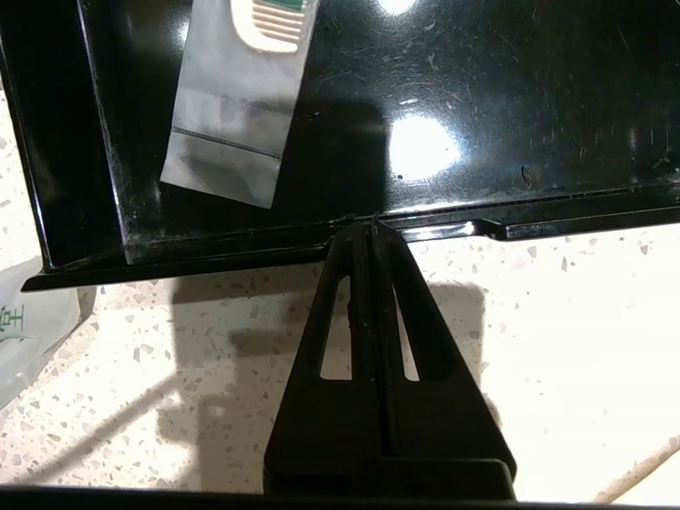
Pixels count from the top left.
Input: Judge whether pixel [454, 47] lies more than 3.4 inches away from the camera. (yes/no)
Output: yes
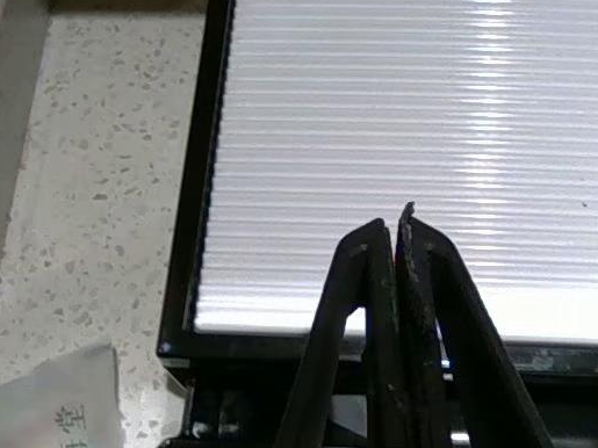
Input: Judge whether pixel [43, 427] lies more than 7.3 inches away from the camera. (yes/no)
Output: yes
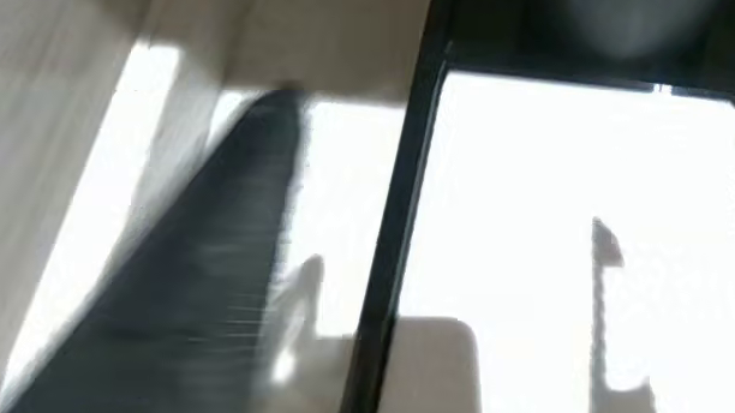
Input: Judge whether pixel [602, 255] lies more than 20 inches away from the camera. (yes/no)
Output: no
